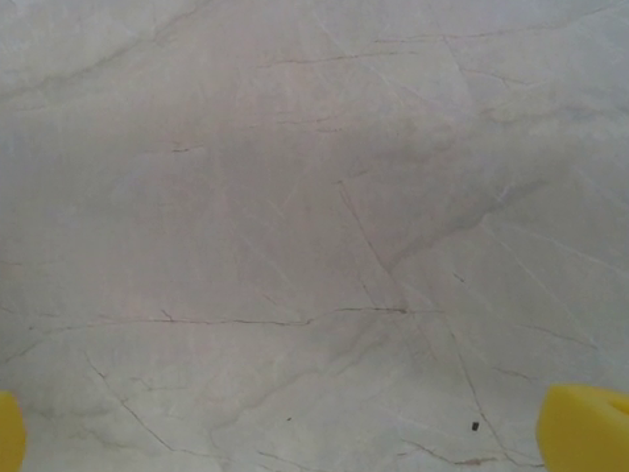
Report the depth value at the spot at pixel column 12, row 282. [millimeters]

246 mm

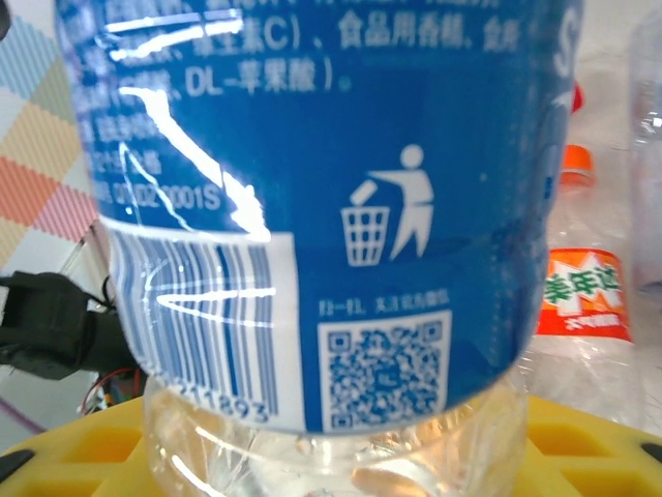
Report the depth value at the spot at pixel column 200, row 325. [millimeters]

56 mm

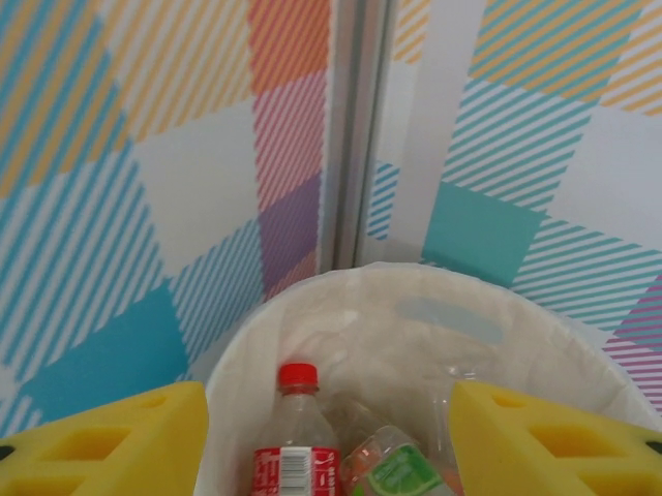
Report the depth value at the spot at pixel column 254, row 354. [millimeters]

274 mm

